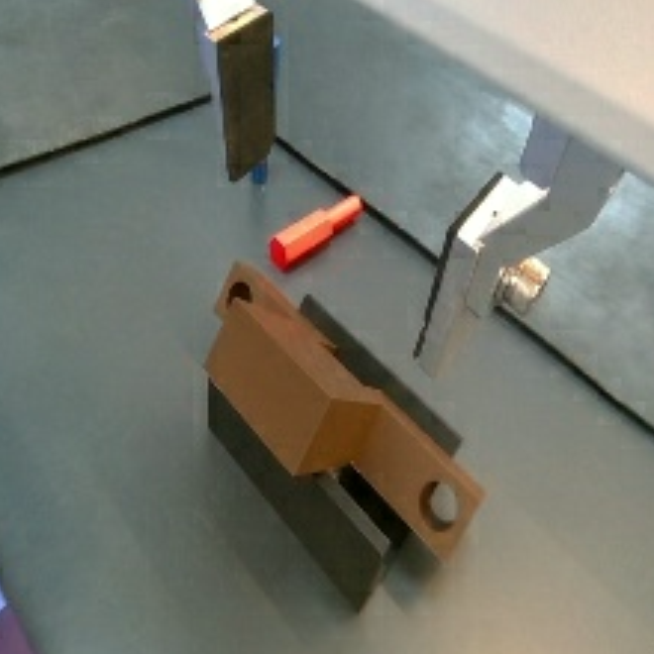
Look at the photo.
[request] What depth would a depth sensor at the camera report for the surface at [596, 414]? Tell me briefly.
[reply] The surface at [596, 414] lies at roughly 34.7 cm from the camera.
[request] What depth would a depth sensor at the camera report for the surface at [218, 572]? Tell me briefly.
[reply] The surface at [218, 572] lies at roughly 23.4 cm from the camera.
[request] What depth would a depth sensor at the camera report for the surface at [69, 643]? Tell me briefly.
[reply] The surface at [69, 643] lies at roughly 20.3 cm from the camera.
[request] What depth would a depth sensor at the camera report for the surface at [102, 301]? Tell me briefly.
[reply] The surface at [102, 301] lies at roughly 32.5 cm from the camera.
[request] What depth would a depth sensor at the camera report for the surface at [625, 539]? Tell me briefly.
[reply] The surface at [625, 539] lies at roughly 29.1 cm from the camera.
[request] What depth would a depth sensor at the camera report for the surface at [420, 613]? Tell me briefly.
[reply] The surface at [420, 613] lies at roughly 24.1 cm from the camera.
[request] Let me know the depth of the surface at [84, 447]. Tell me briefly.
[reply] Along the camera's viewing axis, the surface at [84, 447] is 25.9 cm out.
